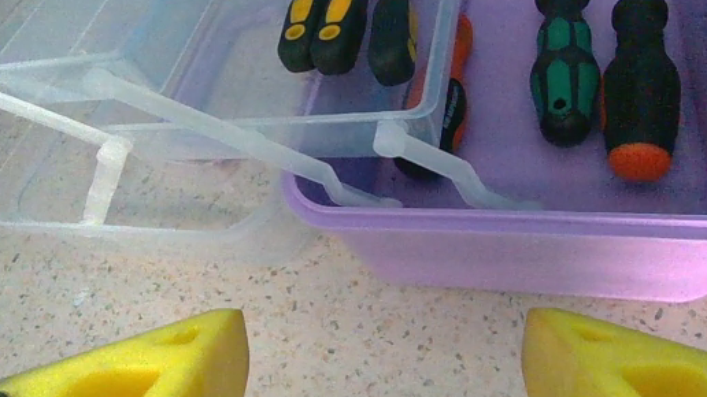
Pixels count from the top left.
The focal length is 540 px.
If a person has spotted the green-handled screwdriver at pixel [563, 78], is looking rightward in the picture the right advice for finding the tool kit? no
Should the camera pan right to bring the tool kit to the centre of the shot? no
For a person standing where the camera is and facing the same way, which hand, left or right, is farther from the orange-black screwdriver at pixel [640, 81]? left
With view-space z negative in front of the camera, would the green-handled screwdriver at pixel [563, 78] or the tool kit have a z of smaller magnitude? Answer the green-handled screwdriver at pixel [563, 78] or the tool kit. the green-handled screwdriver
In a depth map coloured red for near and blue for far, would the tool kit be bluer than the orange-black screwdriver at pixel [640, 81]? yes
